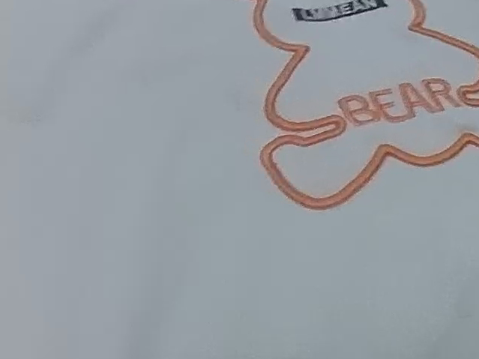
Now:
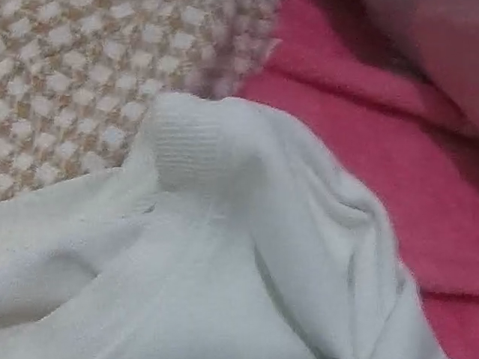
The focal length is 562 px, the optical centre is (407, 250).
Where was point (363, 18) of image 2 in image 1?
out of view
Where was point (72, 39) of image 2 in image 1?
out of view
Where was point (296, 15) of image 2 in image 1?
out of view
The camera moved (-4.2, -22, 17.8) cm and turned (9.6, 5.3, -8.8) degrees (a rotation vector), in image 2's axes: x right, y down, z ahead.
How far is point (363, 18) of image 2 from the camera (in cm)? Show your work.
Same point in image 1: out of view, so can't triangulate
Depth by eye ≈ 28.0 cm
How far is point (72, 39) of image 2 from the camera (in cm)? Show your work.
Same point in image 1: out of view, so can't triangulate
Depth by eye ≈ 16.4 cm
